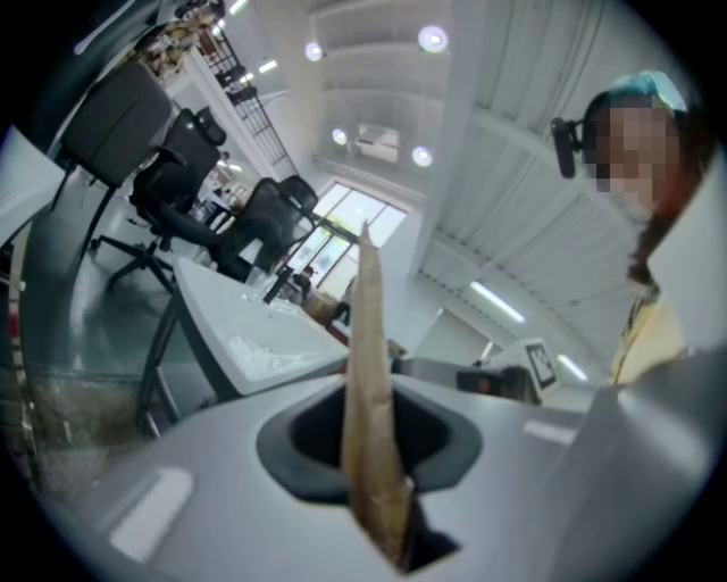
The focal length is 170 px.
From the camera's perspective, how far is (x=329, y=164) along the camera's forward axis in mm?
5319

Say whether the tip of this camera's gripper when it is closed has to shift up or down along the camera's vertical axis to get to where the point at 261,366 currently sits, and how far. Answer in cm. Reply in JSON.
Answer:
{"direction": "down", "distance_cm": 7.8}

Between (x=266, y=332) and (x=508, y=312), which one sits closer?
(x=266, y=332)

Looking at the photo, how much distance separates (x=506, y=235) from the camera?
1.777 meters

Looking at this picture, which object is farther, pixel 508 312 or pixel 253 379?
pixel 508 312

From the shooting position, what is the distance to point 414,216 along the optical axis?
15.407ft

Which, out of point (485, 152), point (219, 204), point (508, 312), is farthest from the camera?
point (508, 312)

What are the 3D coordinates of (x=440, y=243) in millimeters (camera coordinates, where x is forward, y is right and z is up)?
(2583, 1211, 761)

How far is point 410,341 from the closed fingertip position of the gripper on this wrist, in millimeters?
4222

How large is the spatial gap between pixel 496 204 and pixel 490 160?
0.525 metres

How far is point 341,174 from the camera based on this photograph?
17.882ft

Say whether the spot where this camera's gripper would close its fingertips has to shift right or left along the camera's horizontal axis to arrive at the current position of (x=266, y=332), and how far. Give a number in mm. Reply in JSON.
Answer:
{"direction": "left", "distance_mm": 261}

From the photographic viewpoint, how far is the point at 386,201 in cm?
507.2

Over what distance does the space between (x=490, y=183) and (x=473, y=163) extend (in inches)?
11.28

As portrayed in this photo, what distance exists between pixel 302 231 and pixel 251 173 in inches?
218.64

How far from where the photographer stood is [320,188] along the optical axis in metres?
5.548

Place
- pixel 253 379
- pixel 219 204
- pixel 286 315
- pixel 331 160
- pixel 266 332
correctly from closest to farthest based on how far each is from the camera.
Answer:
pixel 253 379 → pixel 266 332 → pixel 286 315 → pixel 219 204 → pixel 331 160

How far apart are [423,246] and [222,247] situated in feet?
9.405

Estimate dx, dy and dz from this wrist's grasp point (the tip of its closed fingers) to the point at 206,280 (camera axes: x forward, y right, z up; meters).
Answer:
(0.236, -0.417, 0.081)

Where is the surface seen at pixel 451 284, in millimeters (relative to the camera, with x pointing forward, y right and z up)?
(3691, 1986, 140)

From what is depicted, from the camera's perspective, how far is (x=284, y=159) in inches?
176.94

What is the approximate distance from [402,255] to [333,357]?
4.237 meters

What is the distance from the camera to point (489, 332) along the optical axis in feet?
12.277

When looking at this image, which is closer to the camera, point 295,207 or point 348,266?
point 295,207

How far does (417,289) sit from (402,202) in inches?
107.30

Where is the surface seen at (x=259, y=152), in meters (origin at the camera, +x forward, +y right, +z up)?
(3.733, -3.101, 4.059)

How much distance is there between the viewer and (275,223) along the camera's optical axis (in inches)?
41.24
